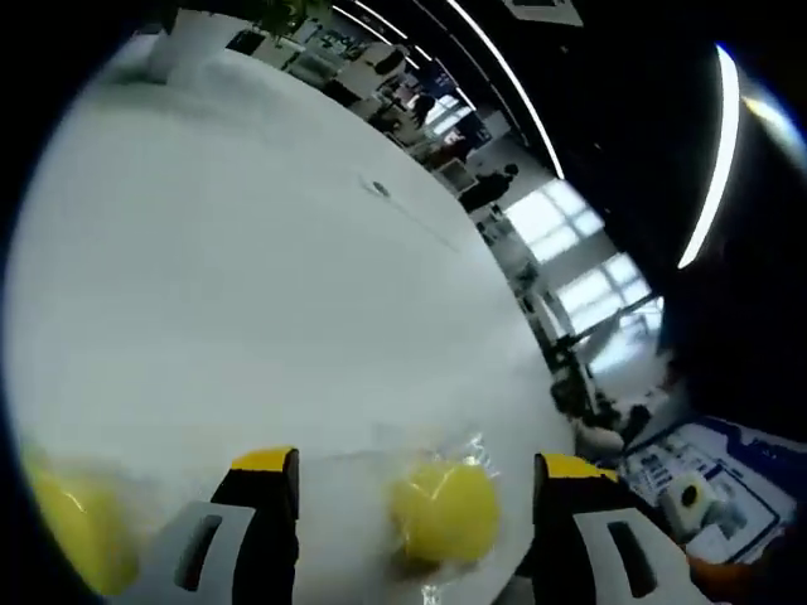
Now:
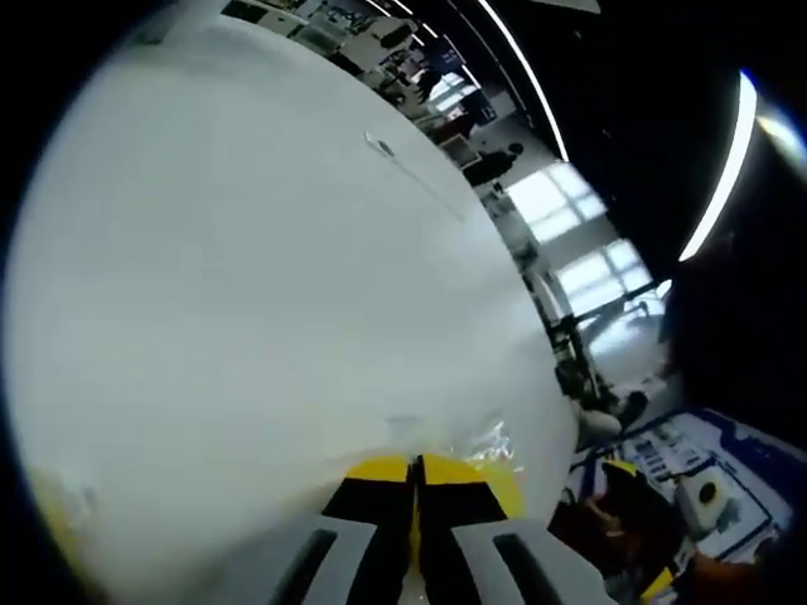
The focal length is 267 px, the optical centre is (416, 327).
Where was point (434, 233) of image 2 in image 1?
[424, 267]
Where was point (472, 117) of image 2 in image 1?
[467, 142]
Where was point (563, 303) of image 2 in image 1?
[563, 322]
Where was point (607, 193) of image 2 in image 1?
[602, 207]
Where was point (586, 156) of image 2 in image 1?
[581, 171]
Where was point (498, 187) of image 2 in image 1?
[497, 209]
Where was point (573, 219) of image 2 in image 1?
[571, 237]
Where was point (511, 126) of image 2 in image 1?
[506, 146]
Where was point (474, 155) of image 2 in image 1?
[471, 179]
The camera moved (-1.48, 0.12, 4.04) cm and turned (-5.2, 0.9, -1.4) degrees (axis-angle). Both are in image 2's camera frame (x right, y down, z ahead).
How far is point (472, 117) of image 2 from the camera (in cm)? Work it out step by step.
In image 1: (467, 142)
Lens distortion: too large to triangulate
Depth ≈ 256.7 cm
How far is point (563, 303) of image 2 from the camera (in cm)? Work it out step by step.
In image 1: (563, 322)
Lens distortion: too large to triangulate
Depth ≈ 385.2 cm
